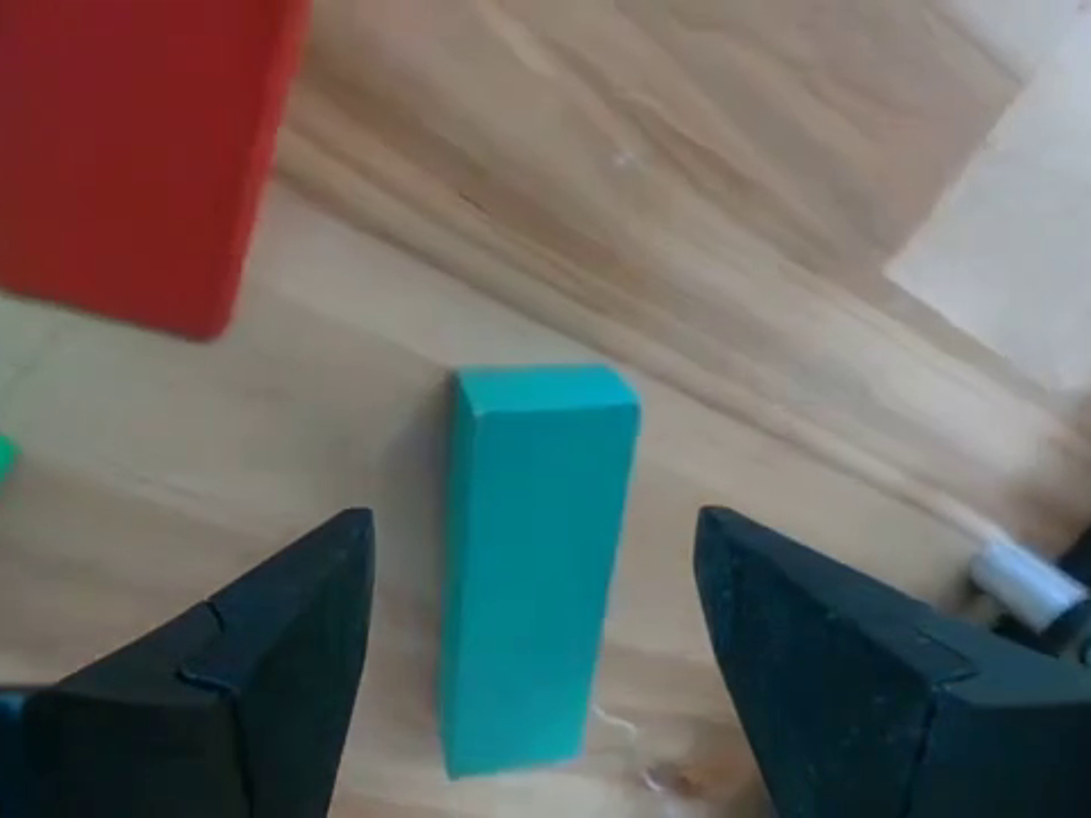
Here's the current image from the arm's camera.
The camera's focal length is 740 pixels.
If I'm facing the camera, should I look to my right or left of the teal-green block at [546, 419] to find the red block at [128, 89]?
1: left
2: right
2
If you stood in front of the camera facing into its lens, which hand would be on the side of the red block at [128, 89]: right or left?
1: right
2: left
1
